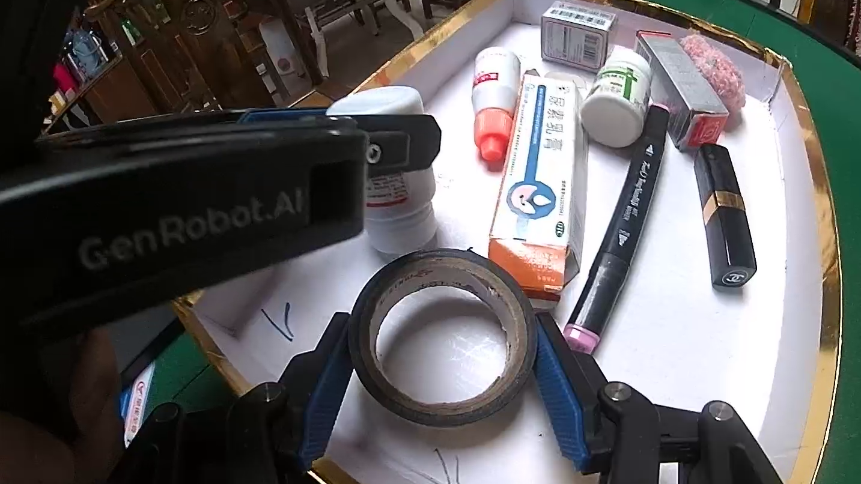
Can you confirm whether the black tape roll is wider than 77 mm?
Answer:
No.
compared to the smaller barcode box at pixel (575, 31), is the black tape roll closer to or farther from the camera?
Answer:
Closer.
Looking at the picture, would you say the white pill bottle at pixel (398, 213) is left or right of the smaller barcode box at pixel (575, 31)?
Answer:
Left.
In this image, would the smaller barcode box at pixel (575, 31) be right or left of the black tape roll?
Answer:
Right.
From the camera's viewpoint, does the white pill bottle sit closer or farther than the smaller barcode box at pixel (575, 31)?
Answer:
Closer.
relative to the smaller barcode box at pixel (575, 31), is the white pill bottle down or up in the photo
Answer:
Down.
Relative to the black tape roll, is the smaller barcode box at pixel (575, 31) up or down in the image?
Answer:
Up.
